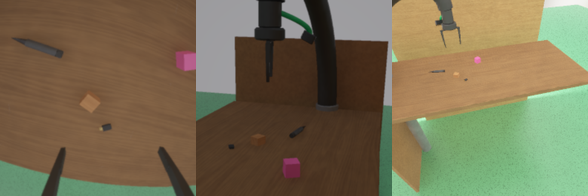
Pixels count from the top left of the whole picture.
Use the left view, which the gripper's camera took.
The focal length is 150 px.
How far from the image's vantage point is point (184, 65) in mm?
254

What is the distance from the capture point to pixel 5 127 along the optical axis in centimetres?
33.5

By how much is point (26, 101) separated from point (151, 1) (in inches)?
13.07

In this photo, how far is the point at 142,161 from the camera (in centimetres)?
39.3

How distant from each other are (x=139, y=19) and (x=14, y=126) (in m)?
0.369

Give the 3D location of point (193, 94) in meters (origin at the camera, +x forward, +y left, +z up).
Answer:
(0.313, -0.229, 0.012)

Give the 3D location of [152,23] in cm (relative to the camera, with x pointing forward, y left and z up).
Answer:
(25.2, -10.5, 14.5)

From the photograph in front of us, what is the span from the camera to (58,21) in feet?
0.813

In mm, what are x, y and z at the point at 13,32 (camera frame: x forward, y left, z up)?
(248, 166, 135)

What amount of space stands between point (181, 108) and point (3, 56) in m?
0.420

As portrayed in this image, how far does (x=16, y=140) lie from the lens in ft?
1.156

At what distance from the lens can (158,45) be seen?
0.270 meters

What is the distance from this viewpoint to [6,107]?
12.31 inches

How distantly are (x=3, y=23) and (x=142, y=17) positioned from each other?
0.269 meters

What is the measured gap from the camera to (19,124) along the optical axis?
1.088ft

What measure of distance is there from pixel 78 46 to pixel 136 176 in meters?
0.409

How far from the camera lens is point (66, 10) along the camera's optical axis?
0.240m
